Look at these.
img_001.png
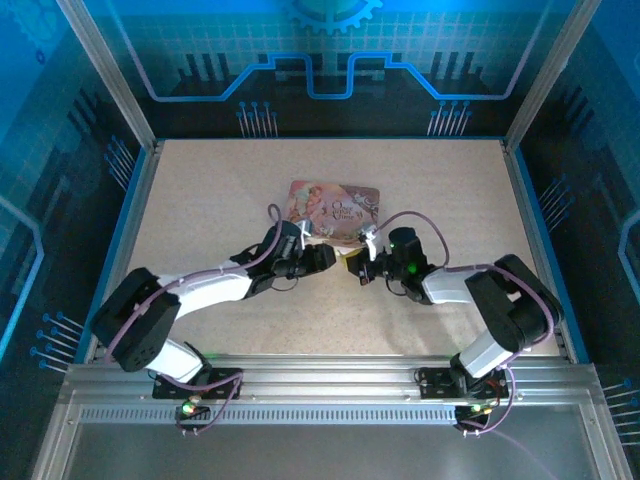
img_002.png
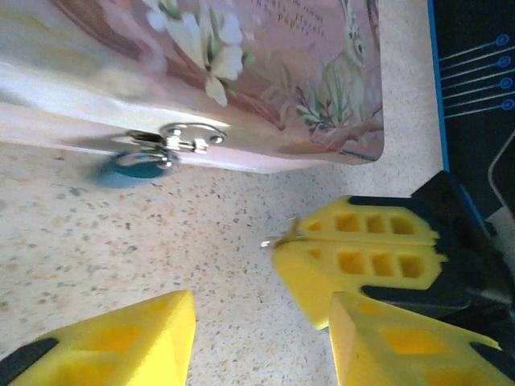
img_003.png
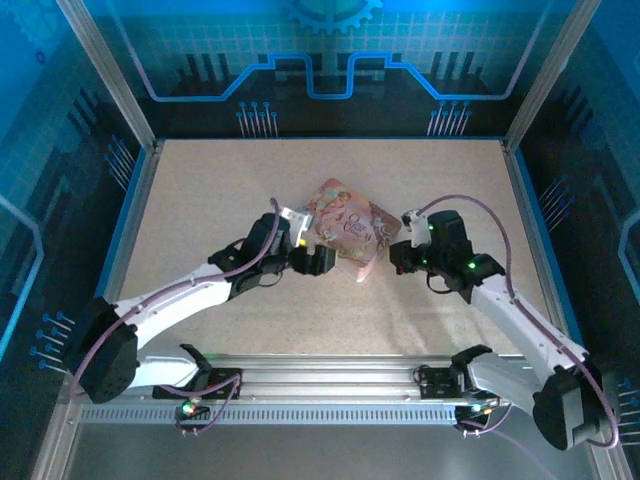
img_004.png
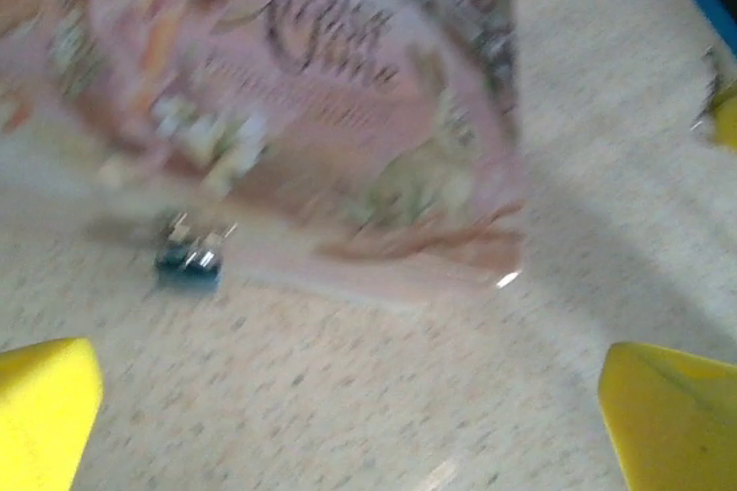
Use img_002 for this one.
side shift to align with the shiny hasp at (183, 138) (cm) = 2.6 left
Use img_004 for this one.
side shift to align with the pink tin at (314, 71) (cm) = 1.3 left
